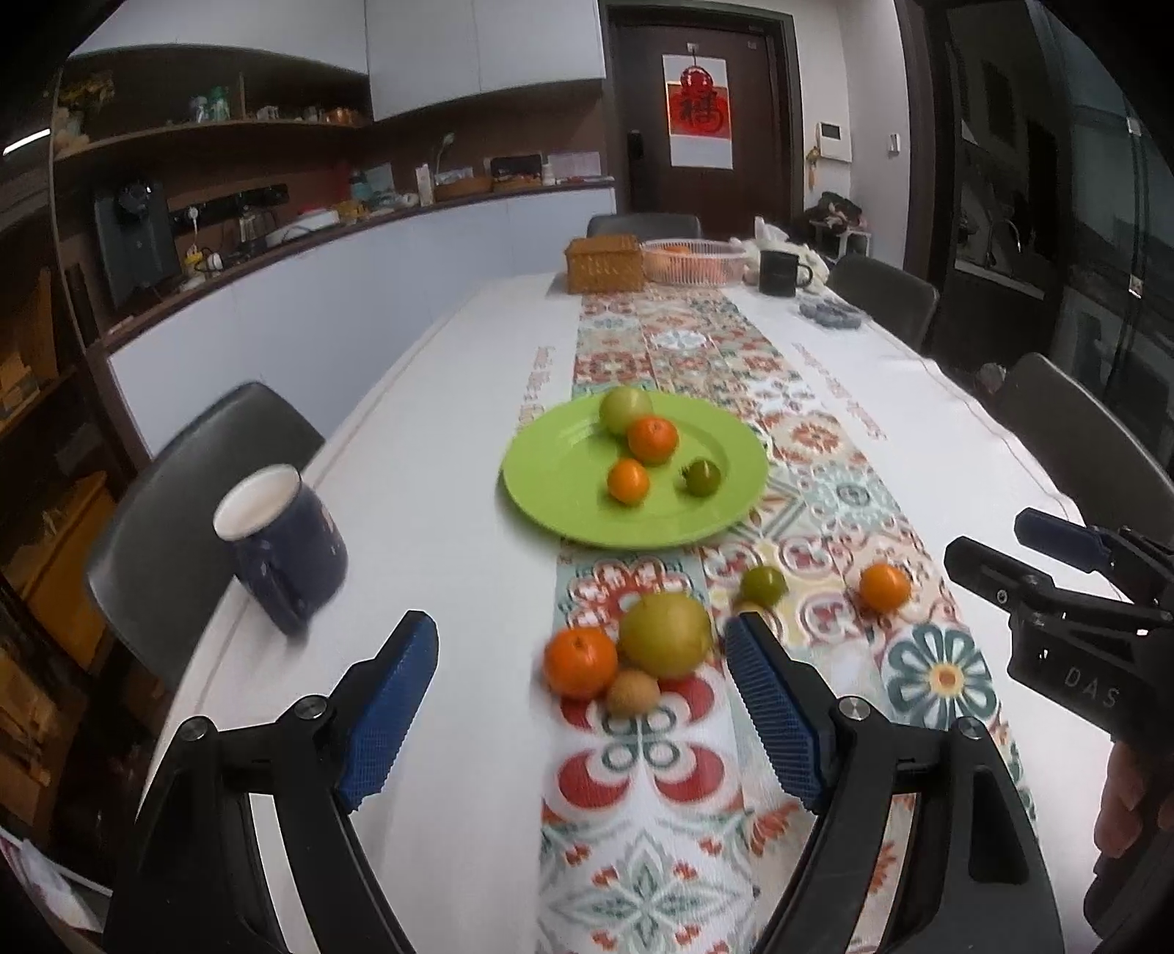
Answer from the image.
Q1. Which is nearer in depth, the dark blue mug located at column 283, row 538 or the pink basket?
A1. The dark blue mug

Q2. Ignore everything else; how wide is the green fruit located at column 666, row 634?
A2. 5 centimetres

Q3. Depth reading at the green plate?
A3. 39 centimetres

